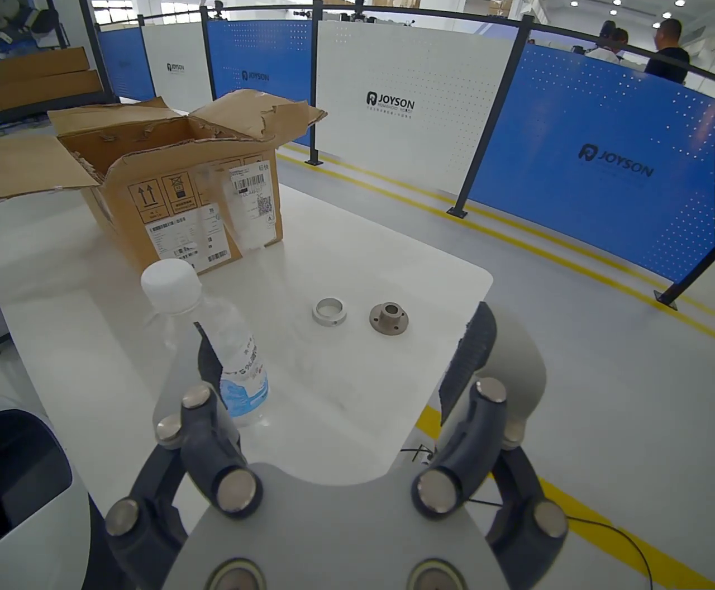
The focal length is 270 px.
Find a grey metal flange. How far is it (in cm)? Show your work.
Pixel: (388, 319)
Edge pixels: (369, 319), (408, 319)
Size in the image = 408 - 369 = 39 px
Actual size ≈ 5.4 cm
Distance = focal length × actual size / size in the image = 270 × 5.4 / 39 = 37.4 cm
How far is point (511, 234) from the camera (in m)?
1.77
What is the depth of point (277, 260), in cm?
46.4
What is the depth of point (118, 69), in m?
2.87
